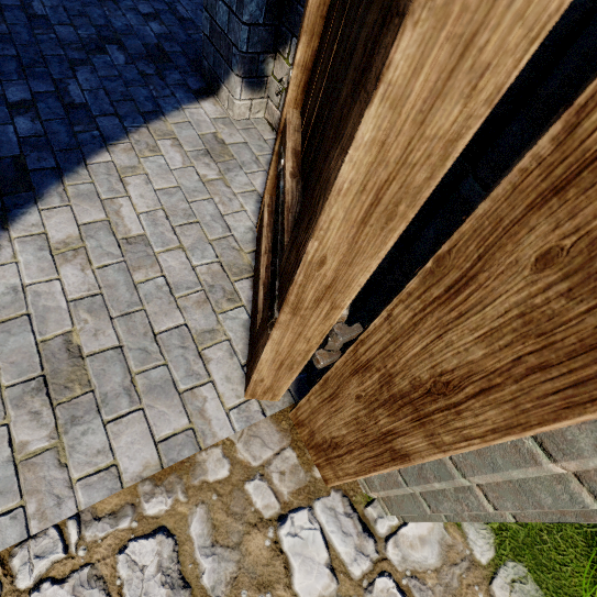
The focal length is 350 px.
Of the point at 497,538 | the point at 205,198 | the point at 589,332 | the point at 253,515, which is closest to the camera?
the point at 589,332

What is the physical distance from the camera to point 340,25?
3.96 ft

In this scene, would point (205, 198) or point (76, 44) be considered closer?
point (205, 198)

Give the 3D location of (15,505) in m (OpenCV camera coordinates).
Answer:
(-1.21, 0.88, 1.40)

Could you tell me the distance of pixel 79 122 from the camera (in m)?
2.72

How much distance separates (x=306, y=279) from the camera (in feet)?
3.18

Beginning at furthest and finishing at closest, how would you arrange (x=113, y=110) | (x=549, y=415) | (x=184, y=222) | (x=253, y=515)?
1. (x=113, y=110)
2. (x=184, y=222)
3. (x=253, y=515)
4. (x=549, y=415)

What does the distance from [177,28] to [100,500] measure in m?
4.62

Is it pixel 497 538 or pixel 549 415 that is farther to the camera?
pixel 497 538

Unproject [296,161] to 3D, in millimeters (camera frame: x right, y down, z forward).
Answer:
(-16, -607, 1572)

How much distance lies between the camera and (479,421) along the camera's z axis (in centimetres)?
85

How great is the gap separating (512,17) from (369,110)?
8.0 inches

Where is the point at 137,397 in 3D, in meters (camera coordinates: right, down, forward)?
(-0.84, 0.51, 1.76)

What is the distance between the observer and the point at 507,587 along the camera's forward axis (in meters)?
1.77

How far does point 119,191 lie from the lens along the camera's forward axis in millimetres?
2454

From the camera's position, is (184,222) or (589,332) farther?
(184,222)

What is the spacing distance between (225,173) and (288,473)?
2248mm

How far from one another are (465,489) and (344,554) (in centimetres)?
77

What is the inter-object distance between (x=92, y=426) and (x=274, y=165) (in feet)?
5.55

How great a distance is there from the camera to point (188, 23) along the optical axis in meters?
4.02

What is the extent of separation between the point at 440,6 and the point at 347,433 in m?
1.33

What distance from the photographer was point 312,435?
1.75 m

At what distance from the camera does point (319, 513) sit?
5.67 ft
